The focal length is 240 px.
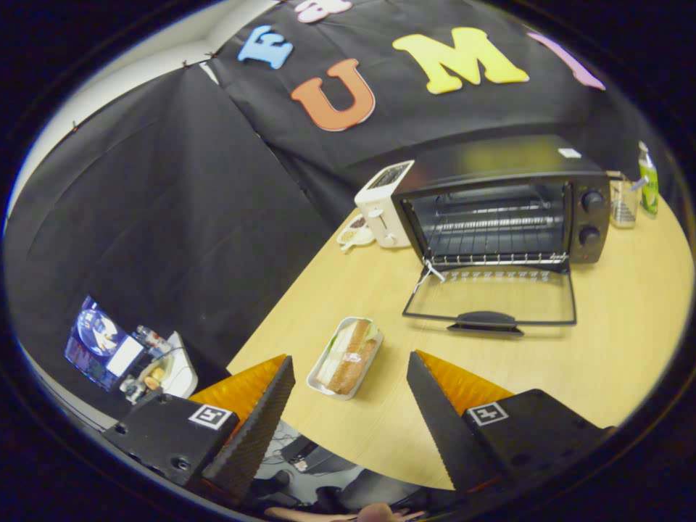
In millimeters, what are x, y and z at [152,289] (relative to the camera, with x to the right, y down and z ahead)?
(-814, 124, 732)

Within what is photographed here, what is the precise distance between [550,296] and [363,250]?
1.601 feet

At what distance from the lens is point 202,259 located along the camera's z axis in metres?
0.849

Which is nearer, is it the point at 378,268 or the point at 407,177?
the point at 407,177

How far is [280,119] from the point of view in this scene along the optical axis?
78.8 centimetres

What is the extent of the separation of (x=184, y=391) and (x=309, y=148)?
1075mm

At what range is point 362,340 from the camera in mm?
300

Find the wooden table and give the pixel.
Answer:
(606, 348)

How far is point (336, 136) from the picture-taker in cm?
76.1

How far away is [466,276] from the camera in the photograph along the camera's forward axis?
0.412 m

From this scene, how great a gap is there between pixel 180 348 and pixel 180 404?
900 mm

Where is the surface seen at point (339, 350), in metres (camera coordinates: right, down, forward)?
(-0.012, 0.138, 0.300)

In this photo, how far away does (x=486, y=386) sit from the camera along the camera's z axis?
0.087 meters

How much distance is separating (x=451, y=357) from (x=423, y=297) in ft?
0.500

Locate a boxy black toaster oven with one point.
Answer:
(504, 210)

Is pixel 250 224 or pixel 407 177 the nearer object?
pixel 407 177

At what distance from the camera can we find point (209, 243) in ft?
2.805

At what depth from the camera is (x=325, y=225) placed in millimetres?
1119

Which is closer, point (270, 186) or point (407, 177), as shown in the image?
point (407, 177)
